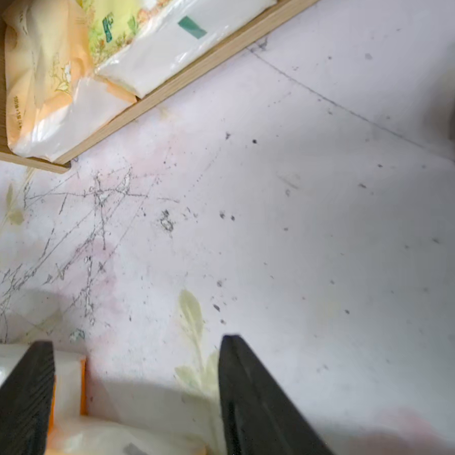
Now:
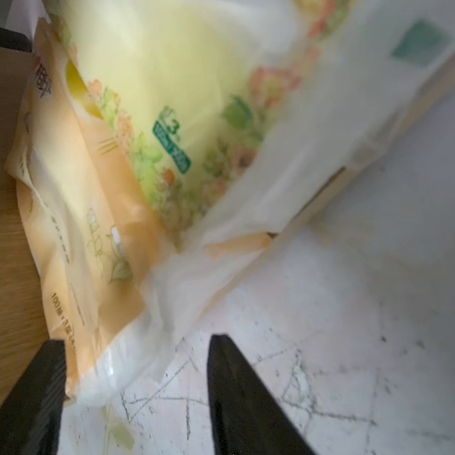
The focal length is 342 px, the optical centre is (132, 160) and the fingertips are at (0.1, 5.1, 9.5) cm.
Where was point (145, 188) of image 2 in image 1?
[90, 44]
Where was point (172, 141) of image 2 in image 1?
[108, 28]
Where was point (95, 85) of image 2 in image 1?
out of view
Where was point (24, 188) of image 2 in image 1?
[12, 33]
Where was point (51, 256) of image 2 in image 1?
[22, 75]
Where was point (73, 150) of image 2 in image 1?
[58, 18]
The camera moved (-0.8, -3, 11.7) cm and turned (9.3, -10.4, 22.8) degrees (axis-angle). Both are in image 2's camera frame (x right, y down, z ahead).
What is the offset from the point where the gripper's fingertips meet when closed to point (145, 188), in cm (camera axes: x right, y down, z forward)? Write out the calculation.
In image 1: (90, 44)
Lens distortion: small, but non-square pixels can throw off triangulation
Estimated depth ~ 9.0 cm
Right of the camera = (x - centre x) * depth / focal length = (145 - 132) * 9.0 / 342 = 0.3 cm
Down from the camera = (y - centre y) * depth / focal length = (188 - 160) * 9.0 / 342 = 0.7 cm
Offset = (right, down, depth) - fingertips = (0.3, 0.7, 9.0) - (0.1, 5.1, 9.5) = (0.2, -4.4, -0.5) cm
Between the fingers? no
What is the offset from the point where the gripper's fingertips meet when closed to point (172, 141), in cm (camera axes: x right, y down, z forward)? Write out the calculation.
In image 1: (108, 28)
Lens distortion: small, but non-square pixels can throw off triangulation
Estimated depth ~ 8.0 cm
Right of the camera = (x - centre x) * depth / focal length = (172 - 132) * 8.0 / 342 = 0.9 cm
Down from the camera = (y - centre y) * depth / focal length = (141 - 160) * 8.0 / 342 = -0.4 cm
Offset = (right, down, depth) - fingertips = (0.9, -0.4, 8.0) - (0.1, 5.1, 9.5) = (0.8, -5.5, -1.5) cm
Between the fingers? no
